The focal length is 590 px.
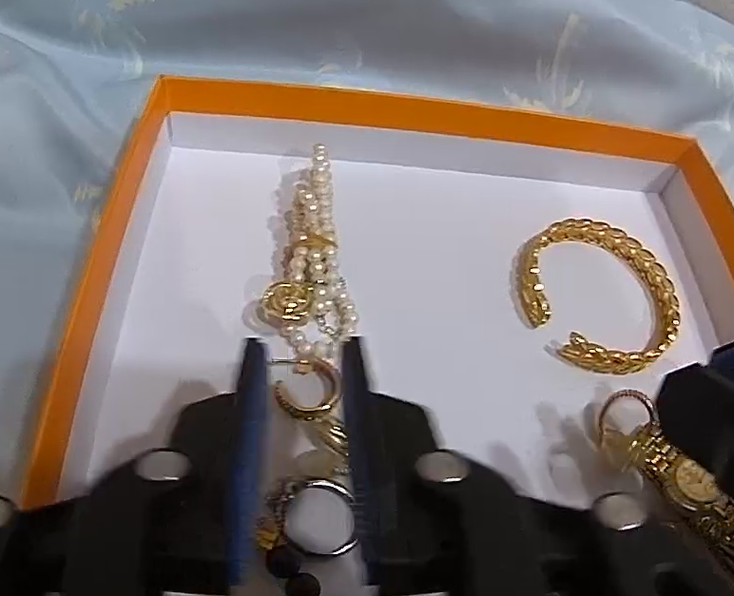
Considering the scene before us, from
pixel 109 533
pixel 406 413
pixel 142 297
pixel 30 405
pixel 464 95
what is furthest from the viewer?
pixel 464 95

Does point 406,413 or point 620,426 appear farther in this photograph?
point 620,426

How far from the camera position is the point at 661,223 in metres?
0.21

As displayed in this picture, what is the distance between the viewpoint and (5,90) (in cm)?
17.8

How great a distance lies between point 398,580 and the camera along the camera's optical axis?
0.239ft

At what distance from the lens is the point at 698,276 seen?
0.20 metres

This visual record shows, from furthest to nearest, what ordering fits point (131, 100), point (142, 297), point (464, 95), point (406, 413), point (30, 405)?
1. point (464, 95)
2. point (131, 100)
3. point (142, 297)
4. point (30, 405)
5. point (406, 413)

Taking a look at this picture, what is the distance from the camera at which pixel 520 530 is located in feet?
0.23

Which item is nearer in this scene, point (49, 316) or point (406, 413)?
point (406, 413)

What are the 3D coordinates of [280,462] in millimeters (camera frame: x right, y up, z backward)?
(-21, -41, -140)

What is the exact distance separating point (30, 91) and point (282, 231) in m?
0.11

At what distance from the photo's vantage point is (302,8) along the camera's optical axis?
191 millimetres

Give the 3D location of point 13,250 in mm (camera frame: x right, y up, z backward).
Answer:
(-109, 12, -158)

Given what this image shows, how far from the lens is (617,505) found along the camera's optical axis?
75 millimetres

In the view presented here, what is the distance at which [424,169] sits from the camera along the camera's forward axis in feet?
0.67

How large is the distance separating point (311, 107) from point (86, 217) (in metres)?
0.08

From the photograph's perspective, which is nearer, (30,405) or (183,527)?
(183,527)

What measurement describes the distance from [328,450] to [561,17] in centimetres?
17.3

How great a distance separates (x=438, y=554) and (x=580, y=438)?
0.322ft

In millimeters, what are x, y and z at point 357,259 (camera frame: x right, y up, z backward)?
(-3, 12, -179)

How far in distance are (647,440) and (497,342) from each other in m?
0.06

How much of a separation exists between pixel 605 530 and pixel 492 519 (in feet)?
0.05

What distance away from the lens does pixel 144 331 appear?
0.497ft
